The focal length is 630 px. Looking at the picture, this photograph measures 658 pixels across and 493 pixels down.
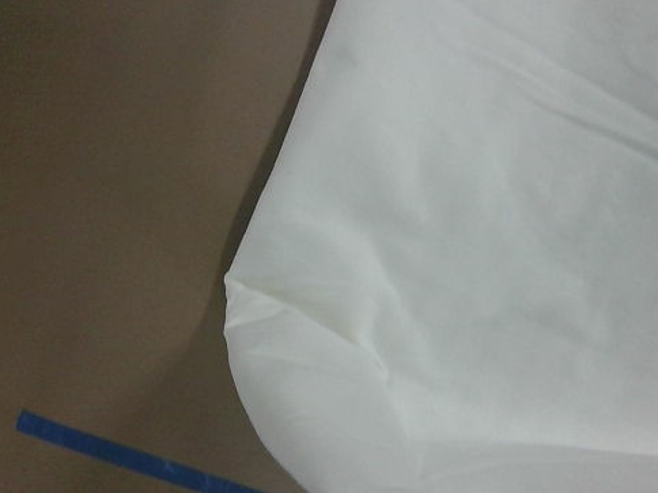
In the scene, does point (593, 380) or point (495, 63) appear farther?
point (593, 380)

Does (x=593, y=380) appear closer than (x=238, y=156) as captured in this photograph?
No

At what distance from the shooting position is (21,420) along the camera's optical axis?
0.285m

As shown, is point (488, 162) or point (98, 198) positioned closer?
point (98, 198)

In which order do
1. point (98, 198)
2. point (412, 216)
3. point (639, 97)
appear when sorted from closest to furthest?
point (98, 198) → point (412, 216) → point (639, 97)

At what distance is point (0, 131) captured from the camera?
27.0cm

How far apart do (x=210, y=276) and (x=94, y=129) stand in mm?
83

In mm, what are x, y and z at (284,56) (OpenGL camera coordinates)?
(-20, 87, -287)

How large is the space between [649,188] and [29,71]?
0.307 metres

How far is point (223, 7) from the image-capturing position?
281mm

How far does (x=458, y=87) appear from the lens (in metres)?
0.308

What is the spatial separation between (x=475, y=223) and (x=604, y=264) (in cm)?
7.8

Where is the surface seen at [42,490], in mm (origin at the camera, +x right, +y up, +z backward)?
(-131, -112, -289)

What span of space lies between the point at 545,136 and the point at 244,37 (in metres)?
0.158

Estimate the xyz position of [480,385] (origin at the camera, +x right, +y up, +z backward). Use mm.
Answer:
(77, -70, -322)

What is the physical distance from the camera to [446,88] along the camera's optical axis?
306 millimetres

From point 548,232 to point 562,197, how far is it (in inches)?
0.76

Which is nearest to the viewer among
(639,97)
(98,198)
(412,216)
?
(98,198)

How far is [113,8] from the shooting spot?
0.899 feet

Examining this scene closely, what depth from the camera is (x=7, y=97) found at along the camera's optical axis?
270 mm

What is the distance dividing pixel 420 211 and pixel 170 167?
0.119m

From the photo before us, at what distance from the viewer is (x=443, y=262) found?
1.018ft

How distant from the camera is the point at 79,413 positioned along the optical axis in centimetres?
28.9
